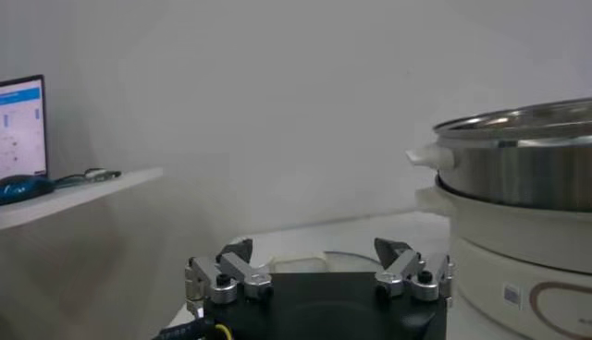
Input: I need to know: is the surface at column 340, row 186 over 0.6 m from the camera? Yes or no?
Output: yes
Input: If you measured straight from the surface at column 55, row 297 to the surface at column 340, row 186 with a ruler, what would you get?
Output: 0.904 m
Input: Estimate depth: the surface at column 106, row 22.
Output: 0.738 m
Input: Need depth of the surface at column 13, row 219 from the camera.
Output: 0.342 m
